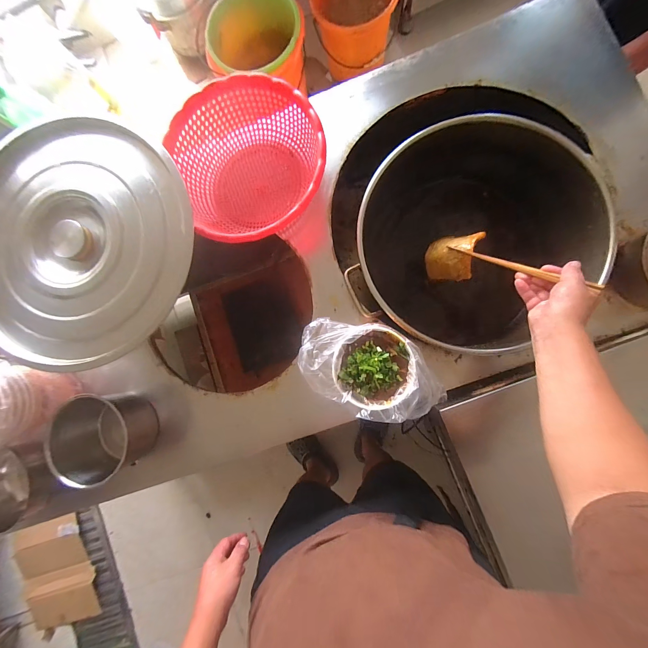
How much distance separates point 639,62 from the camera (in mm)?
897

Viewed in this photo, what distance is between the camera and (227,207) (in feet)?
1.989

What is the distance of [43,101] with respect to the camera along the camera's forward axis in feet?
4.057

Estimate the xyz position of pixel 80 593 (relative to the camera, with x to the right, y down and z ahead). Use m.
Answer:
(-1.199, 1.324, 1.457)

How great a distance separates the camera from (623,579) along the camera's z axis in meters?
0.208

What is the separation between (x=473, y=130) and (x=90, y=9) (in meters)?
1.830

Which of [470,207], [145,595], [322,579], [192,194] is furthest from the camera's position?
[145,595]

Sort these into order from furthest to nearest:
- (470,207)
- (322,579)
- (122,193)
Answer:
1. (470,207)
2. (122,193)
3. (322,579)

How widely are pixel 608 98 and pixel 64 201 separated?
3.235 ft

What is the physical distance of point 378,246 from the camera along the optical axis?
2.279 feet

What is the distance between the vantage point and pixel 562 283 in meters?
0.419

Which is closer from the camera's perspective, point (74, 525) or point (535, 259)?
point (535, 259)

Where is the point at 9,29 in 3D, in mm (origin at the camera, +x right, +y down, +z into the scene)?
(-1098, -1027, 1034)

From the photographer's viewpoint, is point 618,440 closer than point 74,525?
Yes

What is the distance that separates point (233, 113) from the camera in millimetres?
564

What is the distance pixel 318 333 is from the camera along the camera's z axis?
18.75 inches

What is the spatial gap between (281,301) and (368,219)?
0.327m

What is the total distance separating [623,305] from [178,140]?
2.734 ft

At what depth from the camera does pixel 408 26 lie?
127.8 centimetres

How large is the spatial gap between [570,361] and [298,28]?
1.275m

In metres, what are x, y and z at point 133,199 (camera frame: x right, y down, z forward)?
(-0.302, -0.198, 0.470)

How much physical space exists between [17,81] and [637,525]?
79.16 inches

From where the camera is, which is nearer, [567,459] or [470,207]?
[567,459]
